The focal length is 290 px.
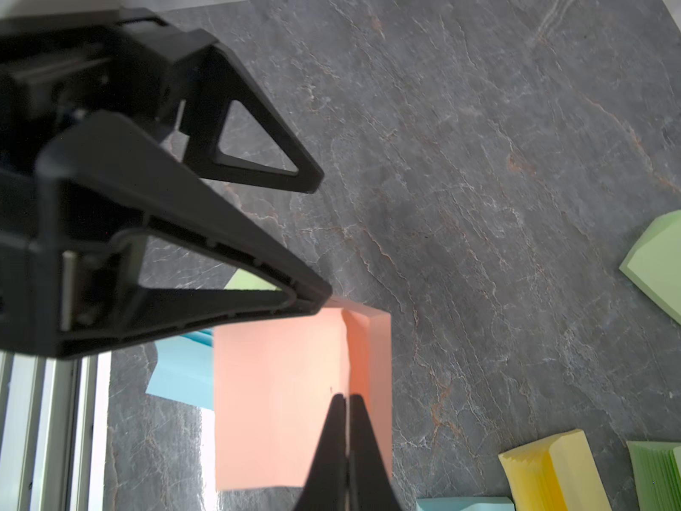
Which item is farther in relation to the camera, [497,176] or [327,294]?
[497,176]

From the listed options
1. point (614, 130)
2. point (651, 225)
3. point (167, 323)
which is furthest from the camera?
point (614, 130)

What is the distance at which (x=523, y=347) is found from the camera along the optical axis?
0.275 metres

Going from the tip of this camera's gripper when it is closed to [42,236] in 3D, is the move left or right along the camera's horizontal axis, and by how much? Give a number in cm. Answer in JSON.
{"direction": "left", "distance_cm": 6.7}

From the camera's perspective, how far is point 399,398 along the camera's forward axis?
0.265 m

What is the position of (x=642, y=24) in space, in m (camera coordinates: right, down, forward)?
(0.395, -0.282, 0.364)

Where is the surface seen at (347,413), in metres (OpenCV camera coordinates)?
(0.002, 0.044, 0.087)

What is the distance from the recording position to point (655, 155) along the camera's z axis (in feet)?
1.056

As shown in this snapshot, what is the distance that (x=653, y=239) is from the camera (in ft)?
0.889

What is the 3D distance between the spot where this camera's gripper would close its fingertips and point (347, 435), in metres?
0.019

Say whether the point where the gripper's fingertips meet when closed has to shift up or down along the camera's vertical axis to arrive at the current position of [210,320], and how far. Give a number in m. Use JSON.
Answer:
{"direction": "up", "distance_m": 0.026}

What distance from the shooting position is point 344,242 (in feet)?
0.983

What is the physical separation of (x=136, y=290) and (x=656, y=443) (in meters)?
0.393

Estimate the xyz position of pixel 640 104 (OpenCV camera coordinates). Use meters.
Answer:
(0.363, -0.171, 0.338)

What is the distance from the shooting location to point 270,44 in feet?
1.178

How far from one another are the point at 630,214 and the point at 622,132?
0.319ft

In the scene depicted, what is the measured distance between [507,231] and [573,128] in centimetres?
15.4

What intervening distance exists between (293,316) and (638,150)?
43.8 centimetres

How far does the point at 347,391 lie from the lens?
0.381 feet

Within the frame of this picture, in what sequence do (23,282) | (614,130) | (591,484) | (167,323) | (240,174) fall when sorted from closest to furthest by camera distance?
(23,282) → (167,323) → (240,174) → (591,484) → (614,130)

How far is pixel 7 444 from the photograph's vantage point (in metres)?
0.258

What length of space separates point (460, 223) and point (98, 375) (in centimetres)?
37.8

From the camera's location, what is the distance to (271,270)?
0.336ft

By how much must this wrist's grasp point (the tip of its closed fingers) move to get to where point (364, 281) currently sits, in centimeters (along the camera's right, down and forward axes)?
(2.3, -2.4, 19.4)

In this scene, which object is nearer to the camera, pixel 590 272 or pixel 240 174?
pixel 240 174

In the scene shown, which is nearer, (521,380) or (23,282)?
(23,282)

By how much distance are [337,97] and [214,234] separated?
31.4 cm
